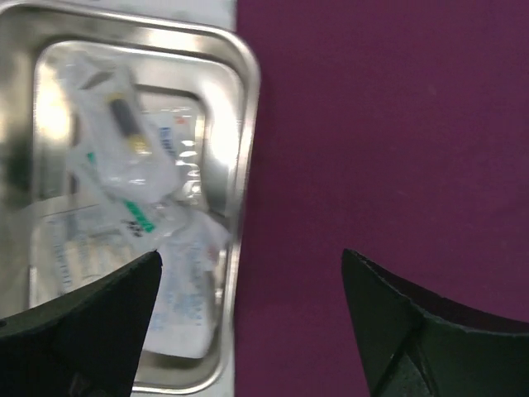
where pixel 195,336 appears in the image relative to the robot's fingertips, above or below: Below.
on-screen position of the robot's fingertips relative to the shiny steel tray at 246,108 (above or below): Below.
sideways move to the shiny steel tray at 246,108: 5 millimeters to the left.
